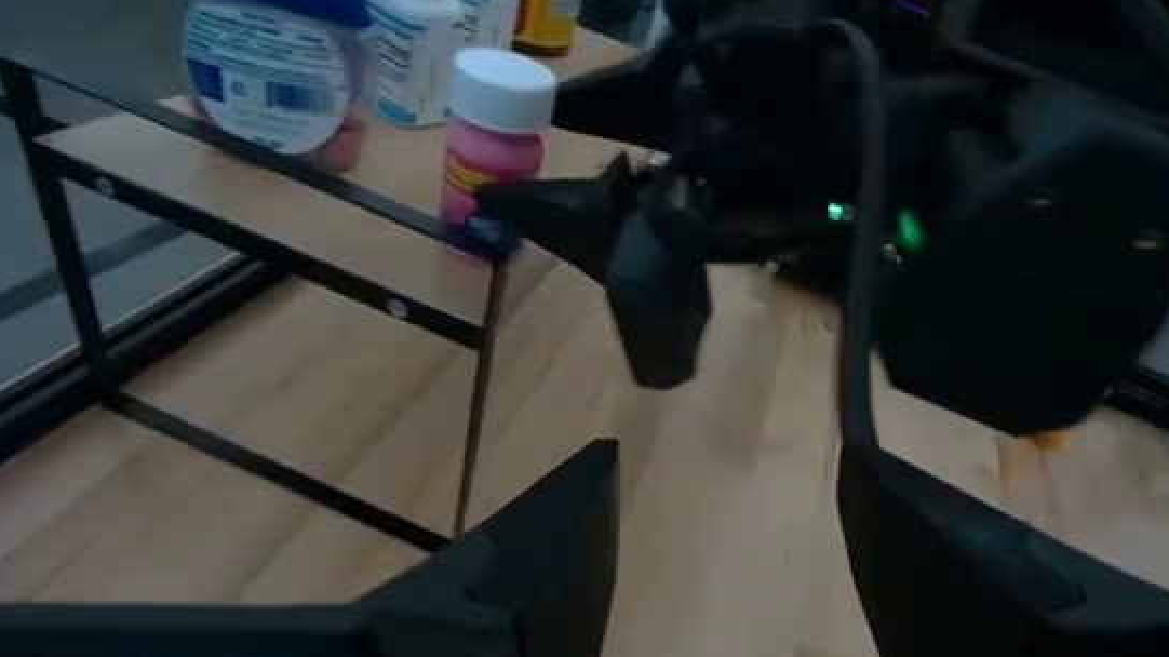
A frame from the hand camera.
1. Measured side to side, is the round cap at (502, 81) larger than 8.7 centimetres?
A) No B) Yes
A
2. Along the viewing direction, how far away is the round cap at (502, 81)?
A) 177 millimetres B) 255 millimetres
B
